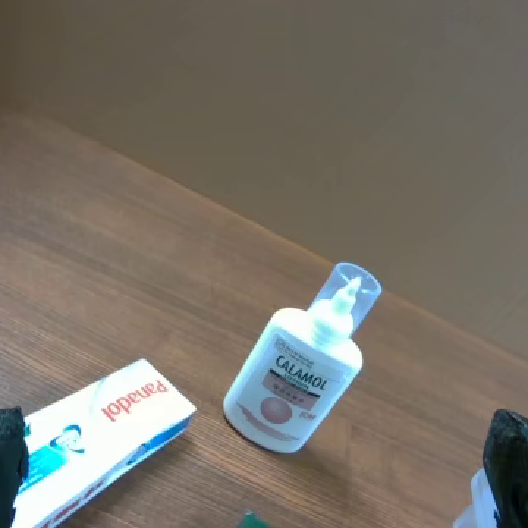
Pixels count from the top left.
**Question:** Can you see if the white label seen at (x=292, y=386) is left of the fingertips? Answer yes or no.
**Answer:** no

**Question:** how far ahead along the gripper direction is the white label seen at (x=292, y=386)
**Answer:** Roughly 16.0 cm ahead of the tips.

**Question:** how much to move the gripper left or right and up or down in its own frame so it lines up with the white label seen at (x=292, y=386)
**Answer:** Go 2.1 cm to the right and 12.4 cm down.

